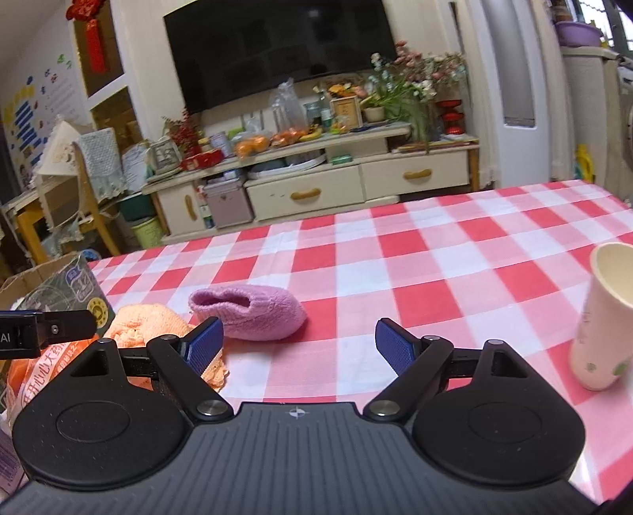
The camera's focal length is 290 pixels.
Of the spot at pixel 397,362 and the spot at pixel 413,246, the one nearer the lens is the spot at pixel 397,362.
Along the camera's viewing axis, the spot at pixel 287,123 is 4ft out.
The spot at pixel 103,119 lies at roughly 5ft from the camera.
Measured from the camera, the spot at pixel 283,79 is 4ft away.
Seen from the camera, the spot at pixel 193,173 lies at a depth of 4ft.
